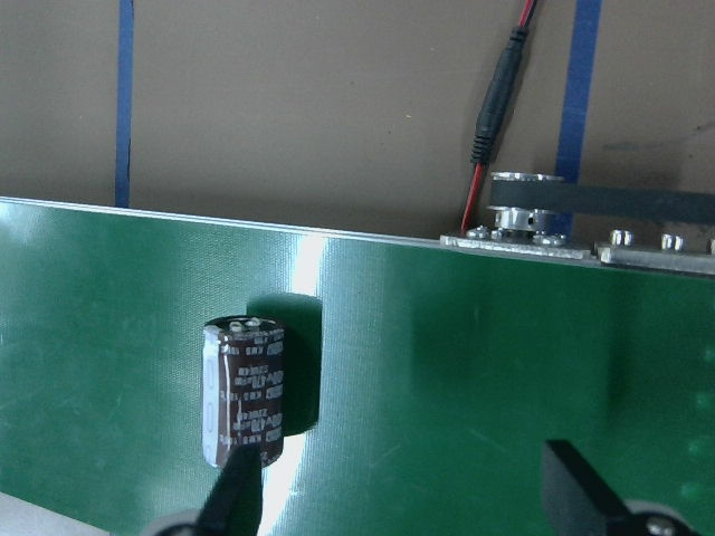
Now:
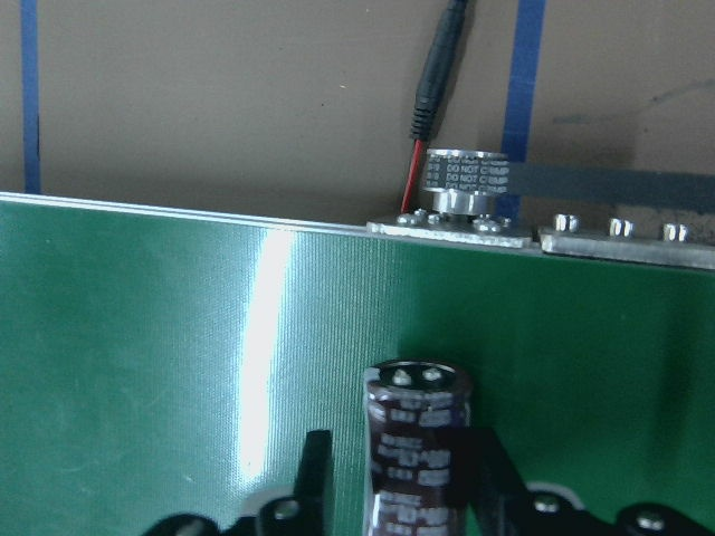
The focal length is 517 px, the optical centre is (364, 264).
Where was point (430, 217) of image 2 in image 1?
[493, 232]
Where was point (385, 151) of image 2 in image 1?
[447, 174]
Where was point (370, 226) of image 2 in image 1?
[443, 239]
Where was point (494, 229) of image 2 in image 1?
[556, 242]
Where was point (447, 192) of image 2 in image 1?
[509, 210]
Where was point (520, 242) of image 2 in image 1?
[580, 254]
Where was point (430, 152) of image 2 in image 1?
[493, 175]
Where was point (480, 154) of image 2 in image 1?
[540, 177]
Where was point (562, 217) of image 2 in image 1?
[617, 232]
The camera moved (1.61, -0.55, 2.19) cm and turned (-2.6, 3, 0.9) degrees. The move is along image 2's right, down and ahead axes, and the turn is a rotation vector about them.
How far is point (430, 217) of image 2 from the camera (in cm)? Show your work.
Match in image 1: (493, 232)
Lens distortion: small
Corrected for the turn = (493, 232) rotated by (2.6, -3, -0.9) degrees = (464, 207)
Shift in x = 464 - 430 = 34 px
Pixels from centre = 464 - 364 = 100 px
Depth = (focal length × move right - pixels from centre × move ahead) / shift = (517 × 1.61 - 100 × 2.19) / 34 = (832.37 - 219) / 34 = 613.37 / 34 = 18.0 cm
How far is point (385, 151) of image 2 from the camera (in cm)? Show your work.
Match in image 1: (447, 174)
Lens distortion: small
Corrected for the turn = (447, 174) rotated by (2.6, -3, -0.9) degrees = (418, 149)
Shift in x = 418 - 385 = 33 px
Pixels from centre = 418 - 364 = 54 px
Depth = (focal length × move right - pixels from centre × move ahead) / shift = (517 × 1.61 - 54 × 2.19) / 33 = (832.37 - 118.26) / 33 = 714.11 / 33 = 21.6 cm
